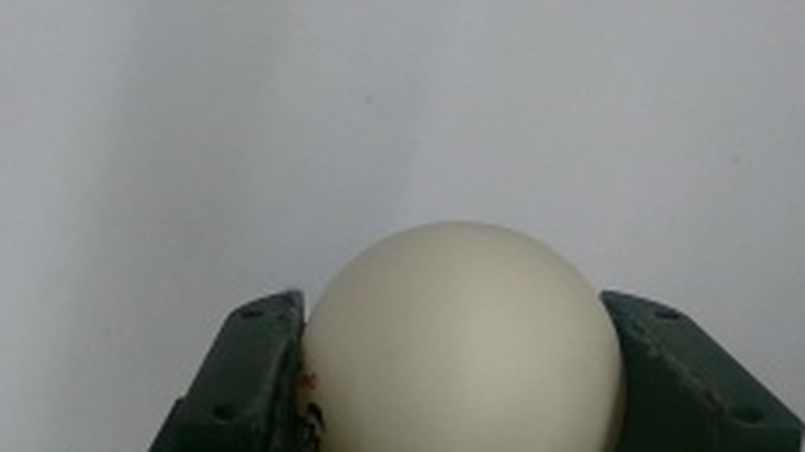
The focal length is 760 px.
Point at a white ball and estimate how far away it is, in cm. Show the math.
Pixel: (460, 397)
Endpoints: (302, 388), (621, 388)
Size in pixels = 621 - 302 = 319 px
Physical size ~ 3.3 cm
Depth = focal length * physical size / size in pixels = 760 * 3.3 / 319 = 7.9 cm
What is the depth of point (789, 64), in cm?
25.3
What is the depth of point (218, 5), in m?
0.28
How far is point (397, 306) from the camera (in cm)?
7.7
